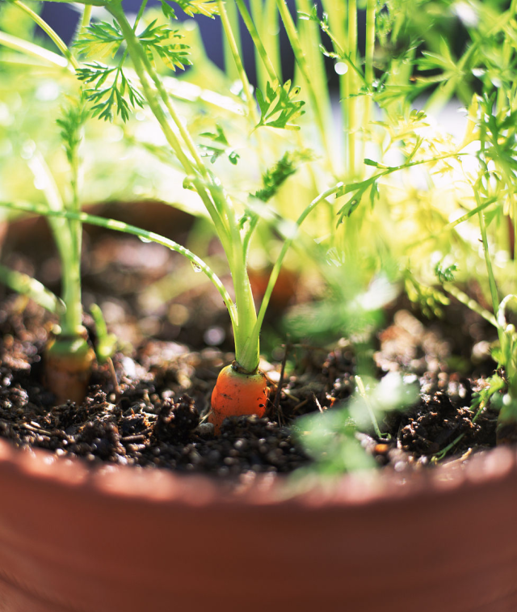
Prompt: Is the carrot seen at (69,367) small enough across to fit a 1cm opening? Return a boolean.
Response: False

Prompt: I need the width of the carrot shoulder seen at (237,395). Answer in centimeters. Just the number.
Response: 2.5

Prompt: Need to know the nearer one: the green stem seen at (283,254) or the carrot seen at (69,367).
Response: green stem

Prompt: Hey, which is nearer the camera, the carrot shoulder seen at (237,395) or the thick green stalk seen at (62,247)?
Response: carrot shoulder

